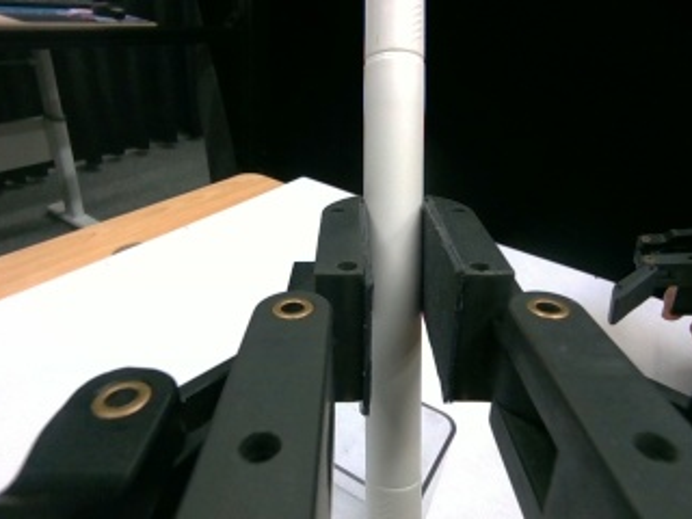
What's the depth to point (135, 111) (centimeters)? 238.7 centimeters
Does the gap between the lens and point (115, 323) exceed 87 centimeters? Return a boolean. false
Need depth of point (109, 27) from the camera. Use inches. 44.4 inches
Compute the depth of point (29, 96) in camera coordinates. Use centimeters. 189.9 centimeters
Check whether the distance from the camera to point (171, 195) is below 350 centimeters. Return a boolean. true
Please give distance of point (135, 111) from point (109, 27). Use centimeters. 136.6 centimeters
